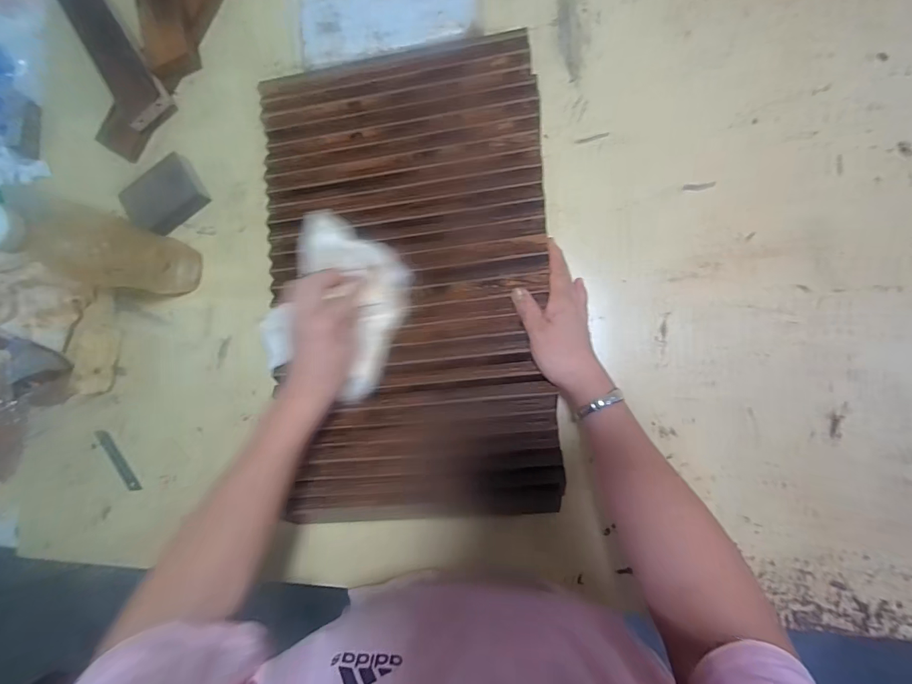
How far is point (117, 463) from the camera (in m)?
0.545
